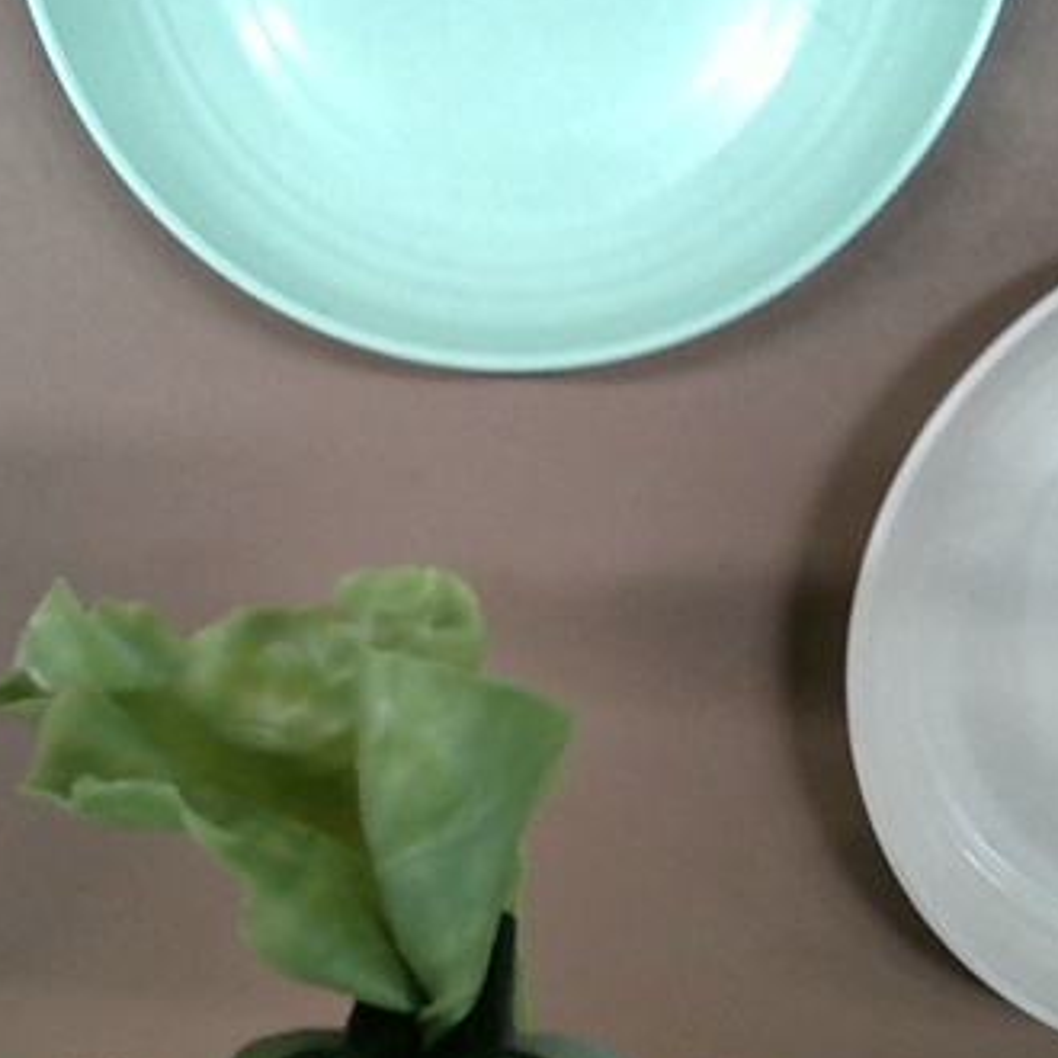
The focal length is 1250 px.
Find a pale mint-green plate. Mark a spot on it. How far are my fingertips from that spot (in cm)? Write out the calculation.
Where the fingertips would meet: pixel (445, 1022), depth ≈ 16.4 cm
Pale mint-green plate: pixel (508, 72), depth ≈ 25.9 cm
Ahead = object depth − fingertip depth = 25.9 − 16.4 = 9.5 cm
Right of the fingertips ≈ 0.7 cm
Down from the fingertips ≈ -16.3 cm
Total distance = √(ahead² + right² + down²) = √(9.5² + 0.7² + (-16.3)²) = 18.9 cm
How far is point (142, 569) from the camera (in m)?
0.290
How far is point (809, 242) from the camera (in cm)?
24.8
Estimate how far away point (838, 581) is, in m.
0.287
